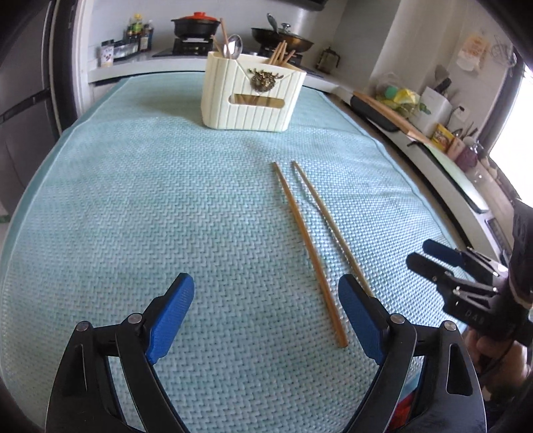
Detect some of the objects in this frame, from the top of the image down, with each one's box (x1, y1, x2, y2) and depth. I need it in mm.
- metal spoon: [223, 34, 243, 60], 283 mm
- metal kettle: [315, 46, 340, 74], 956 mm
- gas stove: [258, 46, 302, 68], 787 mm
- white container: [201, 52, 306, 132], 284 mm
- wooden chopstick: [291, 161, 375, 297], 205 mm

